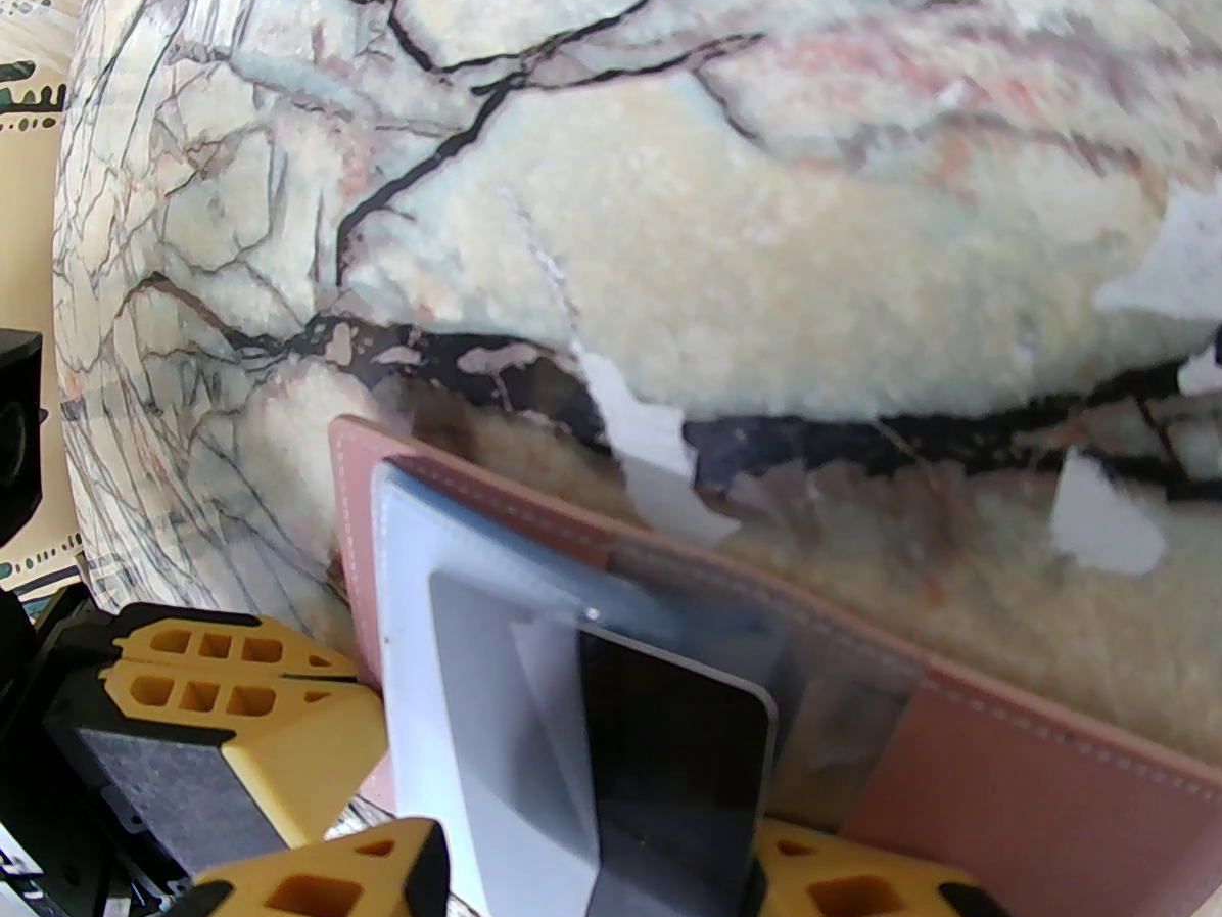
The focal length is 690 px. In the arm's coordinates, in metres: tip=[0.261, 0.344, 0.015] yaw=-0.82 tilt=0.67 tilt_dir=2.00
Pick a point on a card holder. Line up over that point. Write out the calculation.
Card holder: pixel (1023, 797)
Spot straight below the gripper: (607, 798)
Gap right in the picture ≈ 0.055 m
Gap up in the picture ≈ 0.017 m
Picture right, in the arm's axes = (cos(yaw), sin(yaw)) = (cos(-0.82), sin(-0.82)) = (0.682, -0.731)
Picture up, in the arm's axes = (-sin(yaw), cos(yaw)) = (0.731, 0.682)
Move = gap right · picture right + gap up · picture up = 0.055 · (0.682, -0.731) + 0.017 · (0.731, 0.682) = (0.050, -0.029) m
Goal = tip + move = (0.261, 0.344) + (0.050, -0.029) = (0.311, 0.315) m
Distance to move = √(0.050² + (-0.029)²) = 0.058 m
Already lined up (within 0.02 m)? 0.058 ≥ 0.02, so no
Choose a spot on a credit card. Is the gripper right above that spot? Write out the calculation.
Credit card: pixel (674, 743)
Spot straight below the gripper: (607, 798)
Gap right in the picture ≈ 0.011 m
Gap up in the picture ≈ 0.017 m
Picture right, in the arm's axes = (cos(yaw), sin(yaw)) = (cos(-0.82), sin(-0.82)) = (0.682, -0.731)
Picture up, in the arm's axes = (-sin(yaw), cos(yaw)) = (0.731, 0.682)
Move = gap right · picture right + gap up · picture up = 0.011 · (0.682, -0.731) + 0.017 · (0.731, 0.682) = (0.020, 0.004) m
Goal = tip + move = (0.261, 0.344) + (0.020, 0.004) = (0.281, 0.348) m
Distance to move = √(0.020² + 0.004²) = 0.02040 m
Lined up (within 0.02 m)? 0.02040 ≥ 0.02, so no
